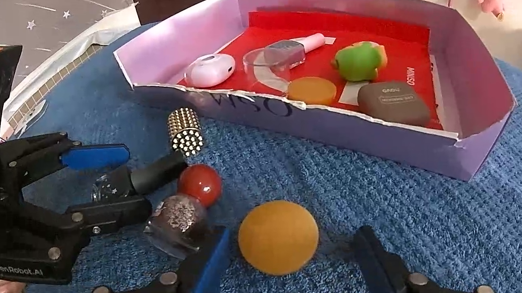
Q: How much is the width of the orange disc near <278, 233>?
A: The span of the orange disc near <278, 233> from edge to edge is 3.4 centimetres.
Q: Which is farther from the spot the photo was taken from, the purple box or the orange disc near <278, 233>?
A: Checking the purple box against the orange disc near <278, 233>, the farther from the camera turns out to be the purple box.
